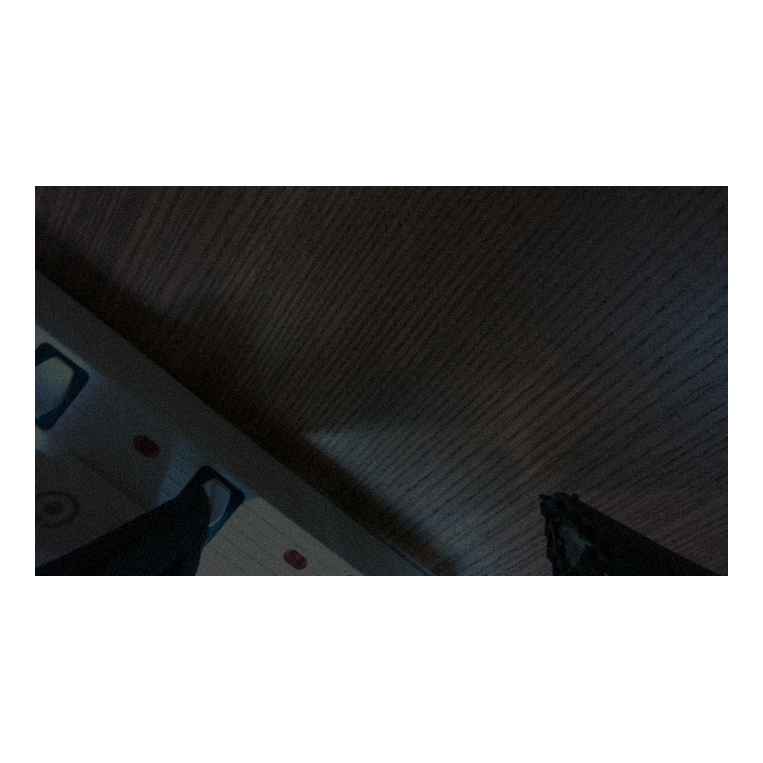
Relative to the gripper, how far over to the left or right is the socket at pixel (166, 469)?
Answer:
It comes to 6.0 cm left.
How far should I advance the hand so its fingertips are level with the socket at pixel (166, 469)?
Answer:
Something like 0.8 cm.
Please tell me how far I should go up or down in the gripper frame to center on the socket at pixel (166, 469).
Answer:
0.6 cm up relative to the gripper axis.
